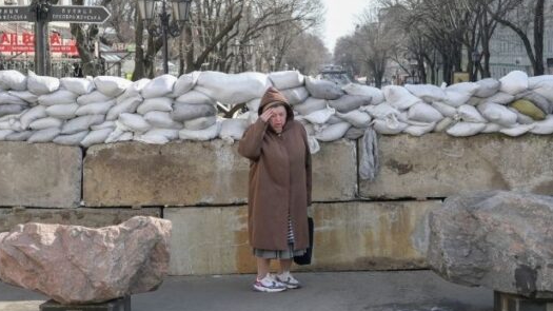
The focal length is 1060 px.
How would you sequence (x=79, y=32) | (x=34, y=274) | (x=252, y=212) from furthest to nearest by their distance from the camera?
(x=79, y=32)
(x=252, y=212)
(x=34, y=274)

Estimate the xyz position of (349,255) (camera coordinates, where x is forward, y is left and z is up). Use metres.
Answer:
(8.46, -0.58, -0.79)

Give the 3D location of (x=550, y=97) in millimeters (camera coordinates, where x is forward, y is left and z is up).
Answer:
(8454, -2198, 464)

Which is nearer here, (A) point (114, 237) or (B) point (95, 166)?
(A) point (114, 237)

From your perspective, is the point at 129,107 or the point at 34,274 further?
the point at 129,107

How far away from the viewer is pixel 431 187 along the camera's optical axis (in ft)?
27.7

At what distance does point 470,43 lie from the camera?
172ft

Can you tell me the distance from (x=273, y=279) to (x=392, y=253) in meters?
1.12

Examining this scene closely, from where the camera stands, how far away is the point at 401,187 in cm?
843

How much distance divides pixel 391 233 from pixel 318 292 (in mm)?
968

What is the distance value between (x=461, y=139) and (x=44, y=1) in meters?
6.56

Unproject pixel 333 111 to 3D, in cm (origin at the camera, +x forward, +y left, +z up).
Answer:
(845, -45, 35)

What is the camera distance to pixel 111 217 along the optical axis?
8411mm

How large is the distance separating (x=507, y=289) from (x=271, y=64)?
73.5 meters

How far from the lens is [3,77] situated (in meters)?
8.56

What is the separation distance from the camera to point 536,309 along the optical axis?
6.50 metres

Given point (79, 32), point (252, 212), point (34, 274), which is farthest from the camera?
point (79, 32)

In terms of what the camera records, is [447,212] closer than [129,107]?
Yes

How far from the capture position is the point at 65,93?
28.0 ft

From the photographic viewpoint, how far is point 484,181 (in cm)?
841

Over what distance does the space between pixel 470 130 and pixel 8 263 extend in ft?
12.2

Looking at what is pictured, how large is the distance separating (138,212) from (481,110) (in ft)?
9.28

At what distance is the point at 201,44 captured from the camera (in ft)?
142
